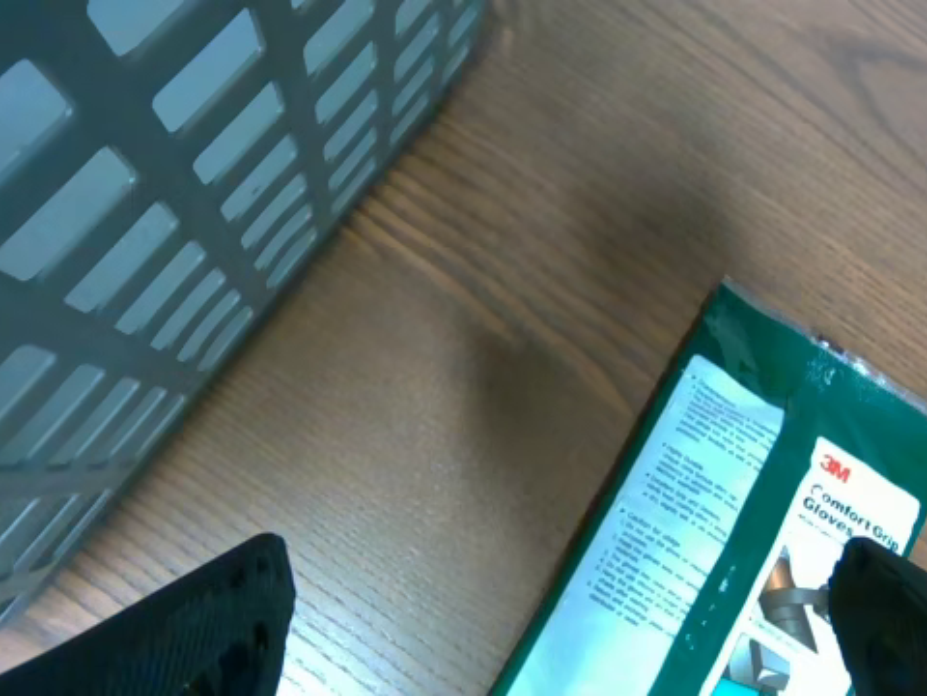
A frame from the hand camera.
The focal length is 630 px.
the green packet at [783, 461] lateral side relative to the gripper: right
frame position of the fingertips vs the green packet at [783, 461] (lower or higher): lower
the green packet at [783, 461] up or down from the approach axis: down
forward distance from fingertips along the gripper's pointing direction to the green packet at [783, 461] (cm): 16.2
